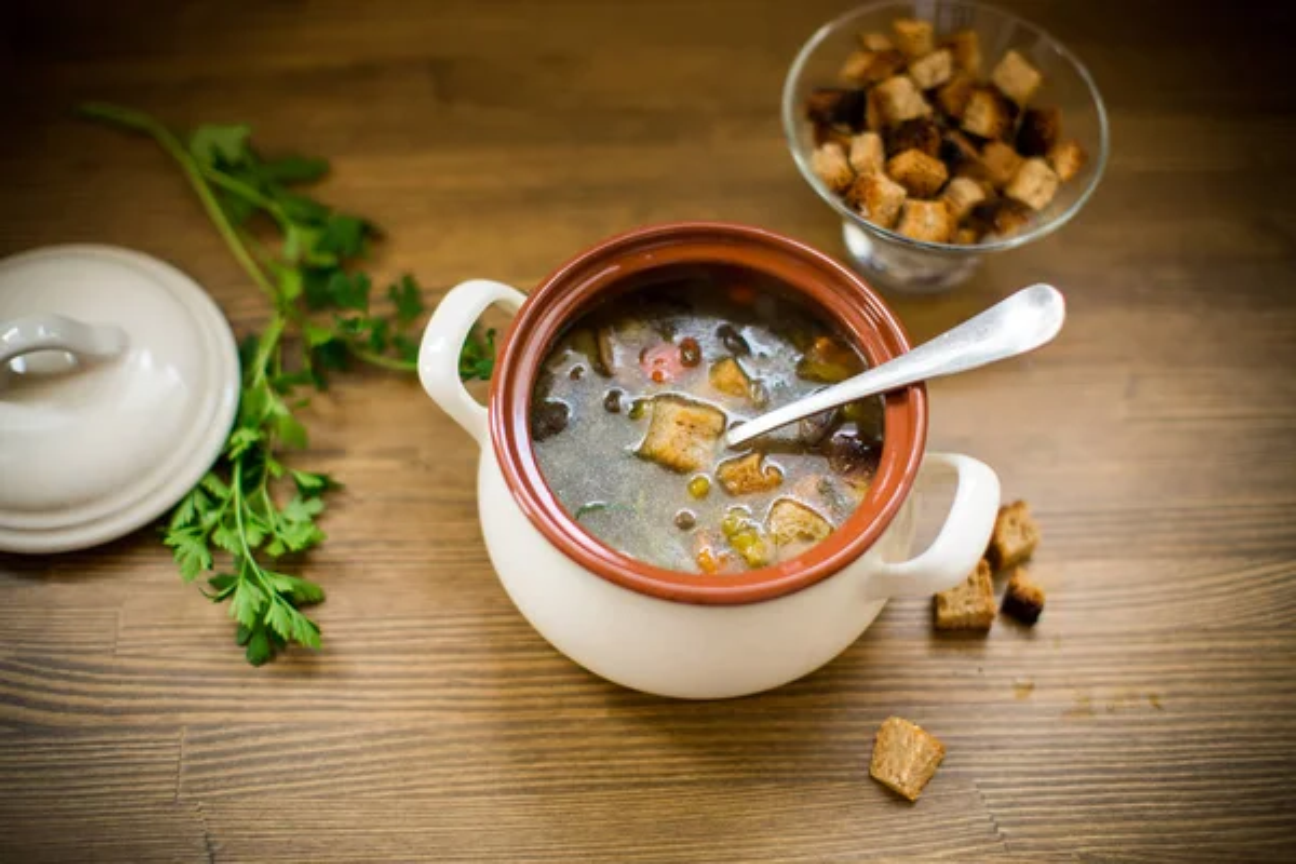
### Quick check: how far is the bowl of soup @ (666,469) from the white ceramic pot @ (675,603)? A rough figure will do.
5 centimetres

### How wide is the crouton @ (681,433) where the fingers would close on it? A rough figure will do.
2 centimetres

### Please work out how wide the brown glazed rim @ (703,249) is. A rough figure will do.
13 centimetres

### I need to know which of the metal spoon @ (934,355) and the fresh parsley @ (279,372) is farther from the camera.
the fresh parsley

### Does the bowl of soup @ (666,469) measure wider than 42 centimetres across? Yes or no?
no

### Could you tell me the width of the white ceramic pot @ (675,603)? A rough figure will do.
16 centimetres

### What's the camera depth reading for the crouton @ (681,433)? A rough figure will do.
56 centimetres

